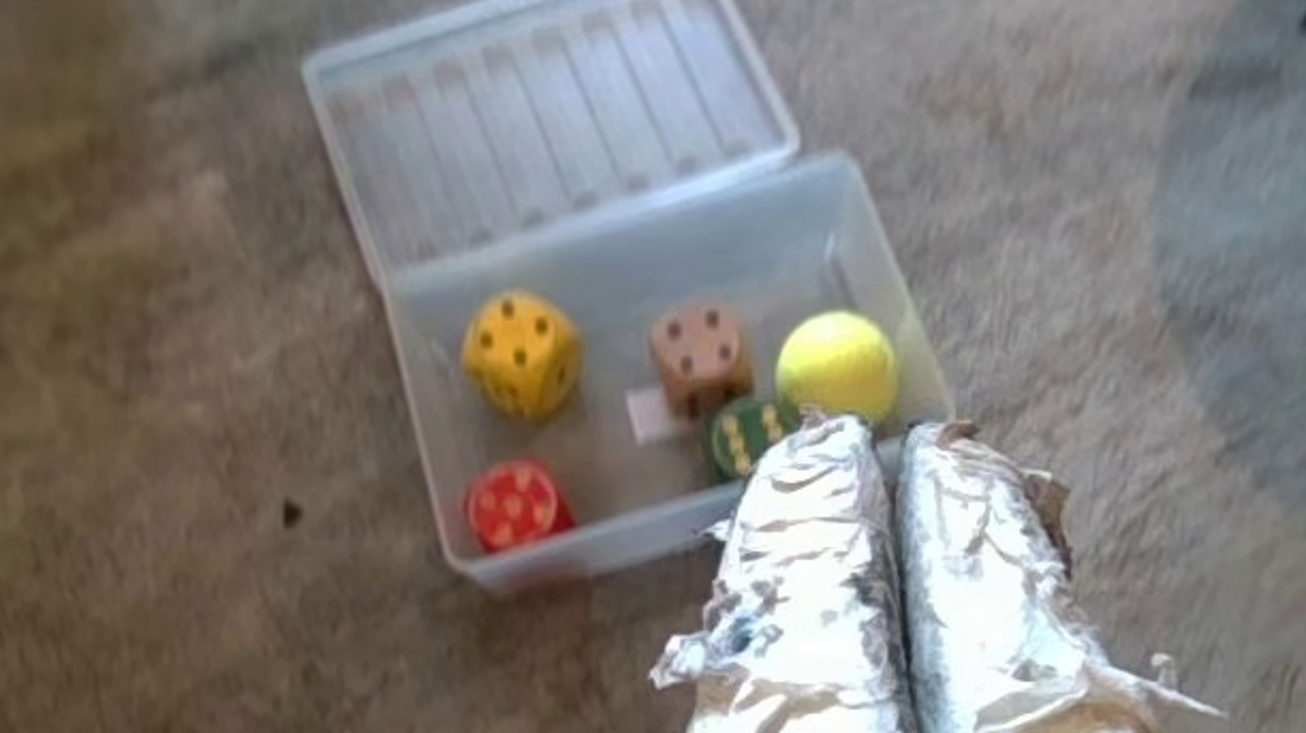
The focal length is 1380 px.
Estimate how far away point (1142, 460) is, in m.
0.781
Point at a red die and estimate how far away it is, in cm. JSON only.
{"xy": [520, 513], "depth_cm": 71.3}
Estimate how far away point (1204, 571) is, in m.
0.758
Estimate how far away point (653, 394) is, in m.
0.791
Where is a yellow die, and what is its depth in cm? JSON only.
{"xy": [520, 353], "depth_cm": 74.6}
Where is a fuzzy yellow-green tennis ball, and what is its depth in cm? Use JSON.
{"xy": [834, 375], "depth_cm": 73.6}
